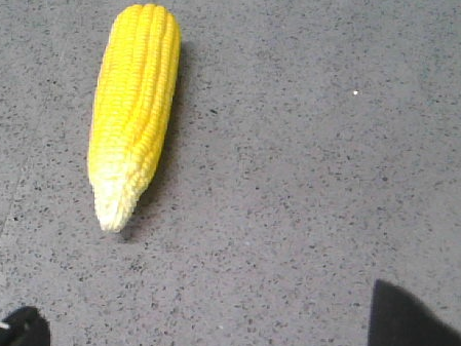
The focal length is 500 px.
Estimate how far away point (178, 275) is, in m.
0.288
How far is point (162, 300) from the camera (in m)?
0.279
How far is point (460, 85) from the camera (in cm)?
37.6
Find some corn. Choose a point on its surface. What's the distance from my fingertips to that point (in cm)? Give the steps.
Where the fingertips would meet: at (216, 339), depth ≈ 11.7 cm
Corn: at (135, 91), depth ≈ 31.1 cm
Ahead = object depth − fingertip depth = 31.1 − 11.7 = 19.4 cm
Right of the fingertips ≈ -4.5 cm
Down from the fingertips ≈ -9.9 cm
Distance = √(ahead² + right² + down²) = √(19.4² + (-4.5)² + (-9.9)²) = 22.2 cm
